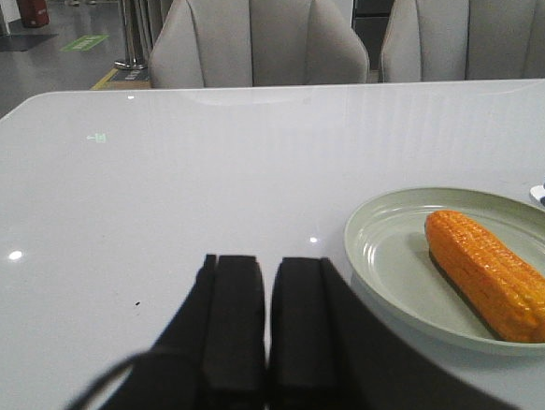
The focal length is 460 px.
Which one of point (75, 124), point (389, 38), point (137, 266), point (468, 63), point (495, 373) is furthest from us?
point (468, 63)

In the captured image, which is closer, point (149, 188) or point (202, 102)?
point (149, 188)

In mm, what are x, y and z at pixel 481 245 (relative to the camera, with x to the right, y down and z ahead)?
(150, 29, 334)

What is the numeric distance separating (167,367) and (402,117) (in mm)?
671

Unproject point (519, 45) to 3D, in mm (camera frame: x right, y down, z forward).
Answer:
(581, -375, 1076)

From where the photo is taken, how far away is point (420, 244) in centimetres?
39.9

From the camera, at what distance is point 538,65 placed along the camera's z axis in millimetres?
1057

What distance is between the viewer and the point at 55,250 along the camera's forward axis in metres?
0.413

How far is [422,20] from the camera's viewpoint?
42.04 inches

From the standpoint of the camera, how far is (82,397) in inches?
11.27

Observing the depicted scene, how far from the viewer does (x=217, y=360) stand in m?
0.079

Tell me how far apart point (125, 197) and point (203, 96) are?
346 mm

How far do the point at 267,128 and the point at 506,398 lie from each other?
0.463m

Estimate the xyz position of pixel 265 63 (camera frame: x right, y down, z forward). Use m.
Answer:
(-0.016, -0.339, 1.083)

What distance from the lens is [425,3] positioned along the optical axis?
1067 mm

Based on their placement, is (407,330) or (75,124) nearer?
(407,330)

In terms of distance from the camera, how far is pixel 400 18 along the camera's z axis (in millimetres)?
1048

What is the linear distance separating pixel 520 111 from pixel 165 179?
1.779ft

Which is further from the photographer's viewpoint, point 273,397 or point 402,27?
point 402,27

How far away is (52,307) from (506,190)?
1.476ft

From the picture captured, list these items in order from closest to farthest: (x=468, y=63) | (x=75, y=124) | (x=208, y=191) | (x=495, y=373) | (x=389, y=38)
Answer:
(x=495, y=373)
(x=208, y=191)
(x=75, y=124)
(x=389, y=38)
(x=468, y=63)

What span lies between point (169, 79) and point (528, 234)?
30.35 inches

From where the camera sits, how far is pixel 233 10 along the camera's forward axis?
3.429 feet
